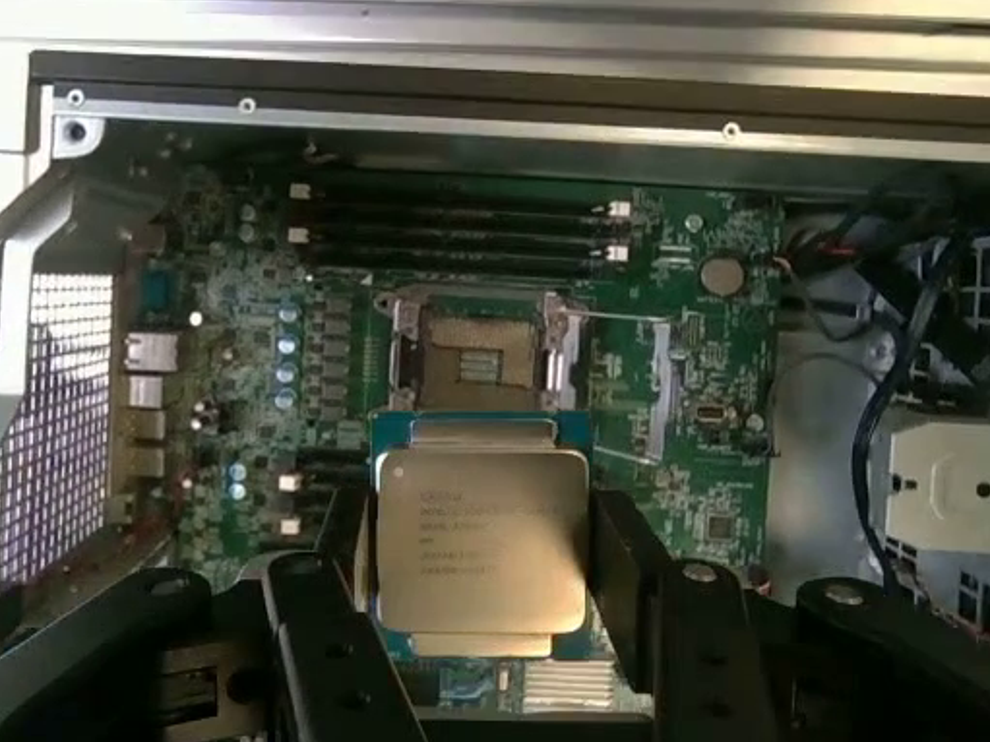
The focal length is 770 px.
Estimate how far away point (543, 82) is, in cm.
21.8
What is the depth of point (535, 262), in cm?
36.5
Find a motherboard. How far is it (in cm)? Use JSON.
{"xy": [326, 301], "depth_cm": 36.9}
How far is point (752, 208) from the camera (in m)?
0.366
